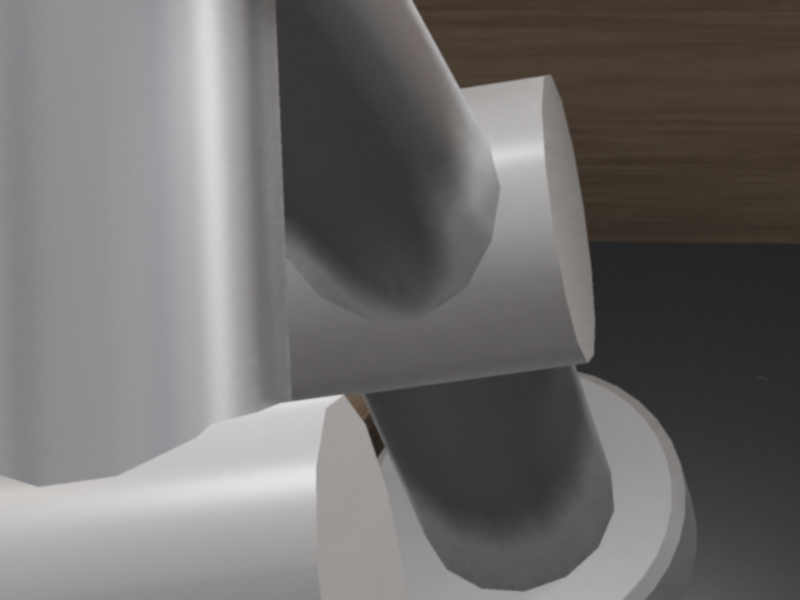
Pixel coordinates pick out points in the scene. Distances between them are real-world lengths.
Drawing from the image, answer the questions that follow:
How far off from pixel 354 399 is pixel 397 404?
0.496ft

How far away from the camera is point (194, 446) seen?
580mm

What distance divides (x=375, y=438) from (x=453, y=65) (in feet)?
0.45

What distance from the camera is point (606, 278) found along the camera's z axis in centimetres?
116.1

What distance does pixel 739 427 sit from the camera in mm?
1117

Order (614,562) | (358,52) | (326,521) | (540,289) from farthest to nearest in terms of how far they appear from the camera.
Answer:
1. (614,562)
2. (540,289)
3. (358,52)
4. (326,521)

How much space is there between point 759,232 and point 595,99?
0.10 meters

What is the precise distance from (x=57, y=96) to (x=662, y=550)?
501 millimetres

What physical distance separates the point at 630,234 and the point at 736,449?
9.7cm

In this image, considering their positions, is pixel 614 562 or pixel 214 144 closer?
pixel 214 144

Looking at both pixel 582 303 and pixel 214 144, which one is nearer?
pixel 214 144

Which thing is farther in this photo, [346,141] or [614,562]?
[614,562]

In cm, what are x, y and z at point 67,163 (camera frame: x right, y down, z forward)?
(-6.2, -2.5, 59.3)

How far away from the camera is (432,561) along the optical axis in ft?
3.53

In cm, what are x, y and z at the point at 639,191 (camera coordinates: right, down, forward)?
(8.5, -3.9, 113.8)

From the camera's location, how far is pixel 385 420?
0.99m

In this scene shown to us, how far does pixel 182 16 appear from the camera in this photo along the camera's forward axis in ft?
1.98

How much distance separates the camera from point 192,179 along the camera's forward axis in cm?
59.5

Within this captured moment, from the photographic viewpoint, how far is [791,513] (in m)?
1.09

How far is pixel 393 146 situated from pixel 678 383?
0.36 m

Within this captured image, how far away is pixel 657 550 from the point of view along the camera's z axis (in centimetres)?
105.9

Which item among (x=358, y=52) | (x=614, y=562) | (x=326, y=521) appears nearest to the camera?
(x=326, y=521)

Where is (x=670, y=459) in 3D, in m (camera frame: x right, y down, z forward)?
(0.091, 0.054, 1.077)
